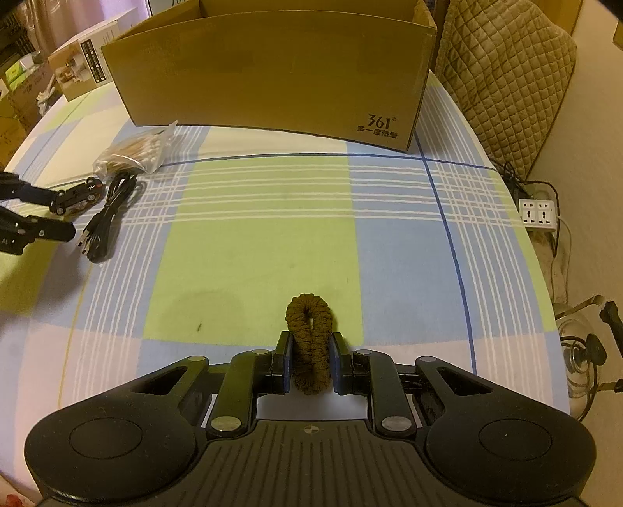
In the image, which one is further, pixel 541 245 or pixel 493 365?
pixel 541 245

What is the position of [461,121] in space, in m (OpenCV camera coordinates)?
(0.186, -0.185, 0.295)

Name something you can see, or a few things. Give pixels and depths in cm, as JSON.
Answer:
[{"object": "brown hair scrunchie", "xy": [310, 344], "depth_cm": 14.1}, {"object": "quilted chair", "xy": [502, 78], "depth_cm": 45.8}, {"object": "power strip", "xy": [540, 213], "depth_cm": 53.8}, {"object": "car", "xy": [80, 195], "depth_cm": 22.4}]

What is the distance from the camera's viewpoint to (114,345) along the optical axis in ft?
0.561

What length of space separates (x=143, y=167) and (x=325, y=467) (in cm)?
28.9

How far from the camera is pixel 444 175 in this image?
0.246 m

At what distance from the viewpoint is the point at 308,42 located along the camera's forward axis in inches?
6.99

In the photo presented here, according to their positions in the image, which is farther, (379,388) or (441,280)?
(441,280)

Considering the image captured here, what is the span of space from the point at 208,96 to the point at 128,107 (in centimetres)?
12.7

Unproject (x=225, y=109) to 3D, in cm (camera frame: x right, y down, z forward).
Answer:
(-8.8, -16.5, 25.8)

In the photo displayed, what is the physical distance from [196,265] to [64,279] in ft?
0.471

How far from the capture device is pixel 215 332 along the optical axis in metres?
0.178

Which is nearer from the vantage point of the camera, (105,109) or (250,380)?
(250,380)

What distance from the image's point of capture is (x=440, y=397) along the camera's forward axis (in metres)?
0.066

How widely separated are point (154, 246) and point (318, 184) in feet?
0.476

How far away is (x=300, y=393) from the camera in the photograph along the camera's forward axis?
156 mm

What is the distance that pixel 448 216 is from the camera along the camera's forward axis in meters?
0.222

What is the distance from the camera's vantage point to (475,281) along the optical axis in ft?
0.633
